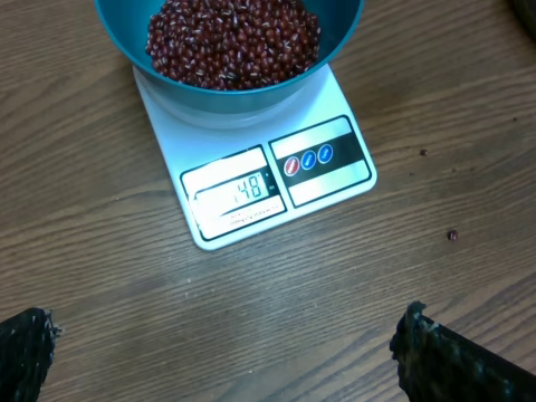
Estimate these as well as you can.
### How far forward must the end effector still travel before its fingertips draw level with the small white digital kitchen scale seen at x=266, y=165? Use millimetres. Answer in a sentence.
The forward distance from the fingertips along the gripper's pointing direction to the small white digital kitchen scale seen at x=266, y=165 is 193 mm.

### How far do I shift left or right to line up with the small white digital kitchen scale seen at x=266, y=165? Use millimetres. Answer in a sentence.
Measured left/right from the fingertips, the small white digital kitchen scale seen at x=266, y=165 sits 29 mm right.

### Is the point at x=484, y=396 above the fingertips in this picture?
No.

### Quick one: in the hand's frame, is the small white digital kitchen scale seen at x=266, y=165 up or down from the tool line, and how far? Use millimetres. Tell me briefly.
Move the gripper 26 mm down.

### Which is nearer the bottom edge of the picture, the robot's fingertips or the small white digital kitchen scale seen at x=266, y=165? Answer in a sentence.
The robot's fingertips are nearer the bottom of the picture than the small white digital kitchen scale seen at x=266, y=165.

